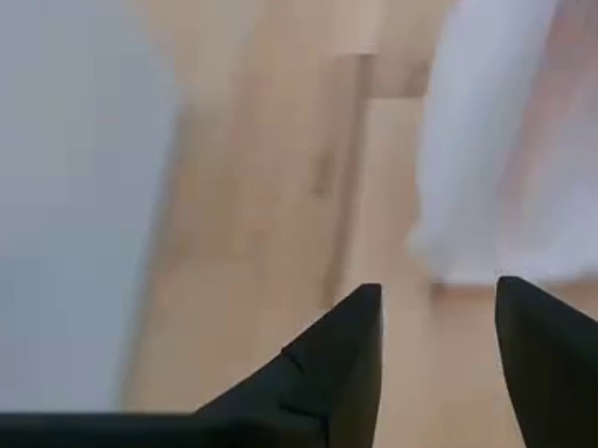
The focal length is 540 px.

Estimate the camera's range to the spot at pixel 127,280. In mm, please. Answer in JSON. {"estimate_mm": 322}
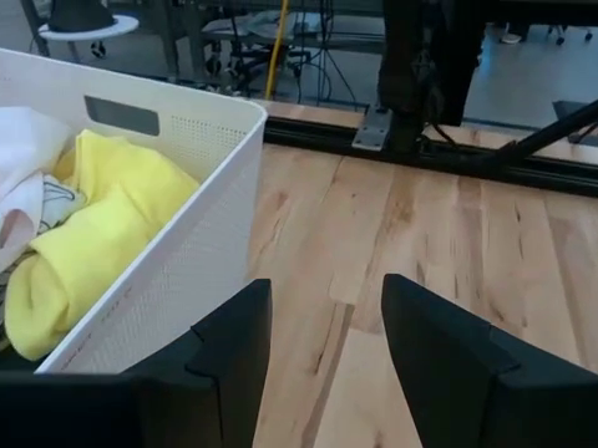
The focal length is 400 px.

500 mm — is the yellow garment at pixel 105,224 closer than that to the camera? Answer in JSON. {"estimate": true}
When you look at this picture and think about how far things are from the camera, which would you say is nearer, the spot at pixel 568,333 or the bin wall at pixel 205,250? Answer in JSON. {"estimate": "bin wall at pixel 205,250"}
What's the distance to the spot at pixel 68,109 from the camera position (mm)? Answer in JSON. {"estimate_mm": 378}
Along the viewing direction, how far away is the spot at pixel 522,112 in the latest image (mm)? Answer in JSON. {"estimate_mm": 2424}
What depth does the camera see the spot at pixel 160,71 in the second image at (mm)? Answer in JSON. {"estimate_mm": 2725}
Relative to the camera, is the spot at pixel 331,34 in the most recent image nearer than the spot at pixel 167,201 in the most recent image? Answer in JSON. {"estimate": false}
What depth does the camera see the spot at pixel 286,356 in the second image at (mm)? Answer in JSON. {"estimate_mm": 398}
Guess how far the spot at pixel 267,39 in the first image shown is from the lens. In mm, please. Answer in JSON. {"estimate_mm": 360}
